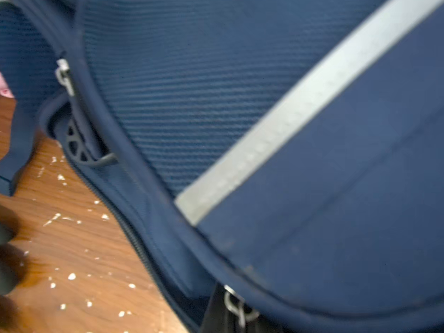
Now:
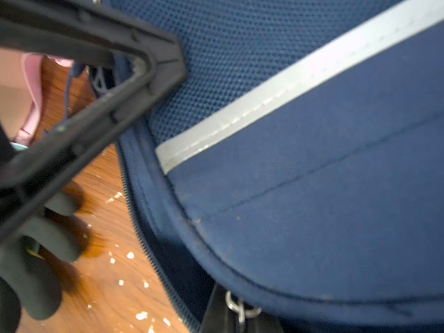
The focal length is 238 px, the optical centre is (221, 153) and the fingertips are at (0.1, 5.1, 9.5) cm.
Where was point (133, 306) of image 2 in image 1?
[77, 329]
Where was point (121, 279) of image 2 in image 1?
[63, 303]
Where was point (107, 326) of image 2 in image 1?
out of view
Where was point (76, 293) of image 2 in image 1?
[13, 328]
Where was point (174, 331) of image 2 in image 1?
out of view
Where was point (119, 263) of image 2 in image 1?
[60, 287]
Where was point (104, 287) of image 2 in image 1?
[44, 315]
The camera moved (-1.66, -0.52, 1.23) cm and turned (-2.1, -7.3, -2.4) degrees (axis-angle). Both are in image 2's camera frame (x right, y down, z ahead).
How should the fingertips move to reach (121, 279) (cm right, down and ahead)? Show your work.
In image 1: (63, 303)
Lens distortion: small, but non-square pixels can throw off triangulation
Estimated depth ≈ 21.6 cm
Right of the camera ≈ -9.1 cm
Down from the camera ≈ 10.7 cm
Offset = (right, down, depth) − fingertips = (-9.1, 10.7, 21.6) − (0.1, 5.1, 9.5) = (-9.2, 5.6, 12.1) cm
Between the fingers? no
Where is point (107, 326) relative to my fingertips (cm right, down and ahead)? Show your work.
In image 1: out of view, so can't triangulate
Estimated depth ≈ 20.6 cm
Right of the camera ≈ -9.9 cm
Down from the camera ≈ 14.0 cm
Offset = (right, down, depth) − fingertips = (-9.9, 14.0, 20.6) − (0.1, 5.1, 9.5) = (-10.0, 8.9, 11.1) cm
Between the fingers? no
